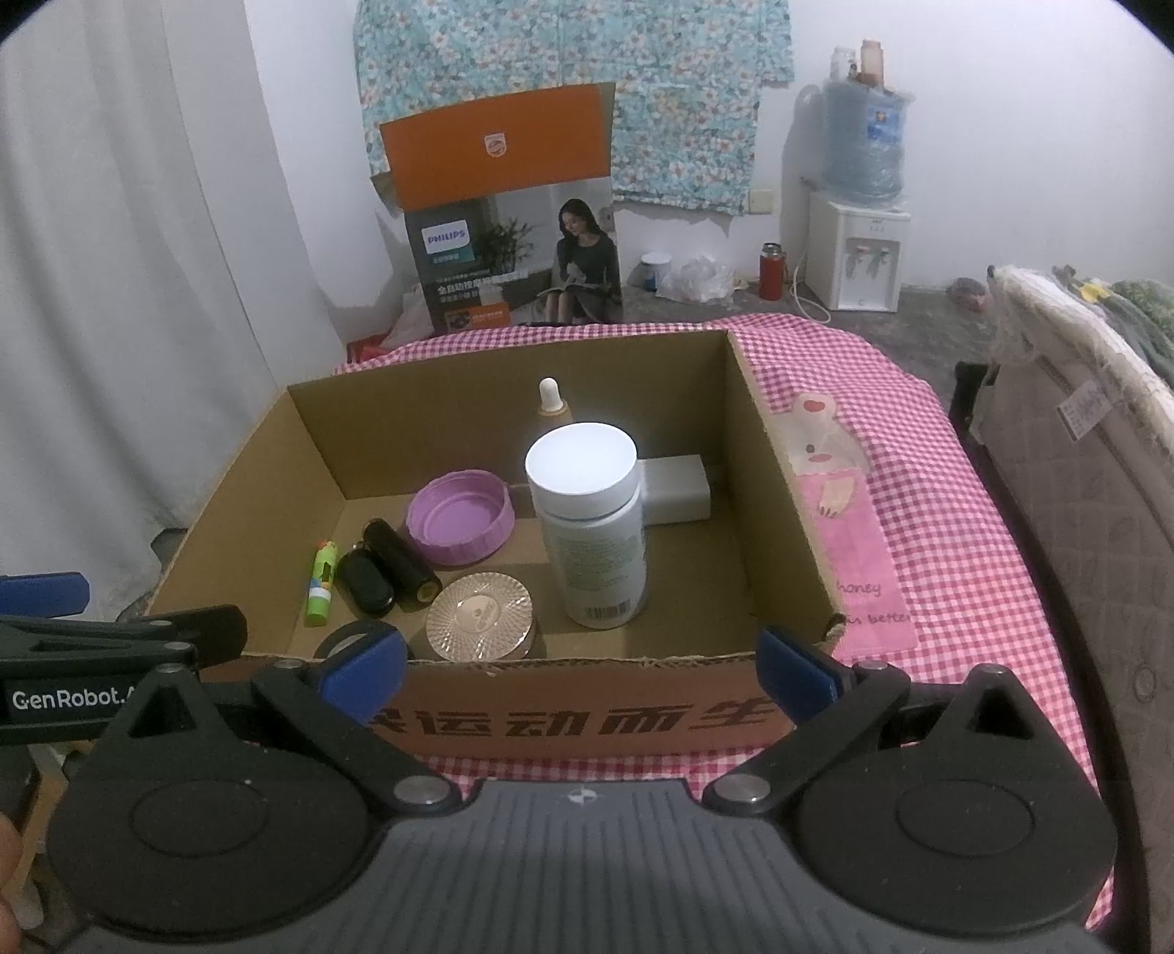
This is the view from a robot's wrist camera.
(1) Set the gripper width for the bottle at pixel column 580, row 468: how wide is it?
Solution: A gripper closing on the bottle at pixel column 580, row 468 needs an opening of about 48mm.
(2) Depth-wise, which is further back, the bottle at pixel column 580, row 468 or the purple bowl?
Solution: Between the purple bowl and the bottle at pixel column 580, row 468, the one that lies farther from the camera is the purple bowl.
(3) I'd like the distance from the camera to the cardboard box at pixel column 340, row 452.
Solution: By my estimate, the cardboard box at pixel column 340, row 452 is 376mm from the camera.
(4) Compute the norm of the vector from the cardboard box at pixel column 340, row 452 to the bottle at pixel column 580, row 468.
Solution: The vector from the cardboard box at pixel column 340, row 452 to the bottle at pixel column 580, row 468 has a length of 227mm.
